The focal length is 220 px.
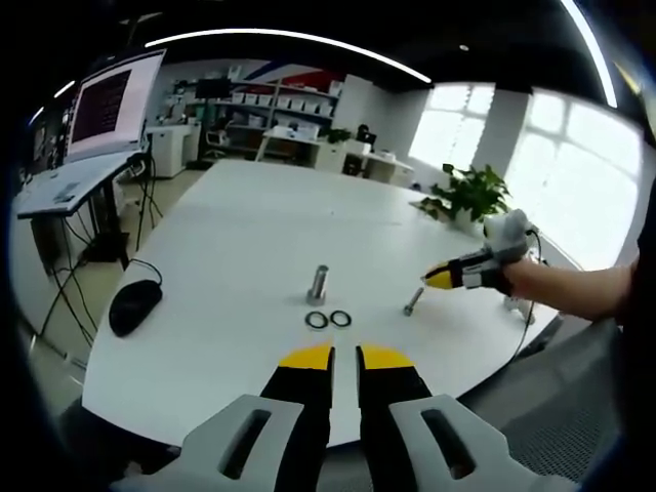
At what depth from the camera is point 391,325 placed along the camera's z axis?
343mm

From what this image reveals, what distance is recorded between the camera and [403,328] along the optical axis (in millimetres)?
344

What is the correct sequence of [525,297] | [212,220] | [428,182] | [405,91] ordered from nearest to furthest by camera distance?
[525,297], [212,220], [428,182], [405,91]

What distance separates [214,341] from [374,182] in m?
1.217

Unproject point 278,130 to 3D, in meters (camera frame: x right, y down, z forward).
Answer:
(-0.946, -1.790, 2.815)

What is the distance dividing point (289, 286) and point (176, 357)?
0.221m

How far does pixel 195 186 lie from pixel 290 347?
654mm

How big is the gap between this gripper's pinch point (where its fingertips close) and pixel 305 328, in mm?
189

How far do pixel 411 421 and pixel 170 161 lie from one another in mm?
3576

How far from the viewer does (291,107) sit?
14.099ft

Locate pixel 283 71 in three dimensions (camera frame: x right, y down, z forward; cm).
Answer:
(-142.4, -439.9, 385.5)

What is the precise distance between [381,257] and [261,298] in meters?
0.310

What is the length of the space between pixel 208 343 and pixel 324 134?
11.922 ft

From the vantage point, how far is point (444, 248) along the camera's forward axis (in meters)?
0.698

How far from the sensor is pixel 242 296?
0.310 m

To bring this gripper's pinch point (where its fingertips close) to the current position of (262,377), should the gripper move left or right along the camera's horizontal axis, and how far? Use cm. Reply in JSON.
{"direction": "left", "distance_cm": 9.1}

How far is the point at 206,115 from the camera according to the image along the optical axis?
263.1 centimetres

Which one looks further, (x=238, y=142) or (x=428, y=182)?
(x=238, y=142)

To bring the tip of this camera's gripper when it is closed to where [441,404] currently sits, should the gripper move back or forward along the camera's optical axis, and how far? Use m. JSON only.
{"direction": "back", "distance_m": 0.071}

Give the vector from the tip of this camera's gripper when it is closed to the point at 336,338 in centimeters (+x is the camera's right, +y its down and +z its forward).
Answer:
(-0.4, 7.8, 17.1)

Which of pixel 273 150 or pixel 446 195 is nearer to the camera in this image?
pixel 446 195

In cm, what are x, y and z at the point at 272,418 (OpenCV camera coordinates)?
(-2.2, 5.3, 5.0)

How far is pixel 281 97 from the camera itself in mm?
4113

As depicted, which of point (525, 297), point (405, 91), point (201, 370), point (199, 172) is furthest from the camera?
point (405, 91)

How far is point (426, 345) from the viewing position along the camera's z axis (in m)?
0.319

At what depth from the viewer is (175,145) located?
2232 millimetres
